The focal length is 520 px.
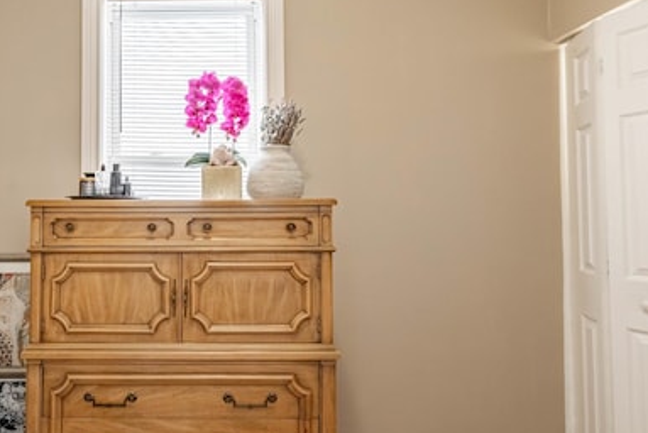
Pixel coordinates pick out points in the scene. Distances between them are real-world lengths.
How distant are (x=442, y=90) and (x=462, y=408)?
1.61 meters

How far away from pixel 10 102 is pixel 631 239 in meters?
2.94

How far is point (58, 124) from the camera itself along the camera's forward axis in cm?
249

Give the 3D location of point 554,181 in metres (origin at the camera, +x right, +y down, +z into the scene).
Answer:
(1.13, -0.16, 2.86)

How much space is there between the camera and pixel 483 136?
2831 millimetres

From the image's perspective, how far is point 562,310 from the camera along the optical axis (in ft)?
9.18

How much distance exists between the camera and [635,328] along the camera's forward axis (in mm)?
2385

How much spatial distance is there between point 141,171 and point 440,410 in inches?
76.5

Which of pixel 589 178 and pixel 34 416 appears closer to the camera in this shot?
pixel 34 416

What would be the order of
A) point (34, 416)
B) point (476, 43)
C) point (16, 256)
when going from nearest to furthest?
point (34, 416) → point (16, 256) → point (476, 43)

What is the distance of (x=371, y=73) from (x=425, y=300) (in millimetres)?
1180

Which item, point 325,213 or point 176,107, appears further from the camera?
point 176,107

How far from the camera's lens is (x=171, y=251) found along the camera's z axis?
1801 mm

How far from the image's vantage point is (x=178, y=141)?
2.63 meters

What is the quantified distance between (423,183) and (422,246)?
0.32 m

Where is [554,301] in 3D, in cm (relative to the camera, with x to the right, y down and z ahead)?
(113, 44, 279)

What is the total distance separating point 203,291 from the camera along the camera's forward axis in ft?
5.95

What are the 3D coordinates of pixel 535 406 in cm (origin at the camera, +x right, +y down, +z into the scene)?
(104, 96, 272)

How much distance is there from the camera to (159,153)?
102 inches

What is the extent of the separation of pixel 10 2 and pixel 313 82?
1592 millimetres

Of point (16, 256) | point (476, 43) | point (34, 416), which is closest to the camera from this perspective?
point (34, 416)

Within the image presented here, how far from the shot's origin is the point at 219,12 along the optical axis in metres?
2.71

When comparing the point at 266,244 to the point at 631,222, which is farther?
the point at 631,222
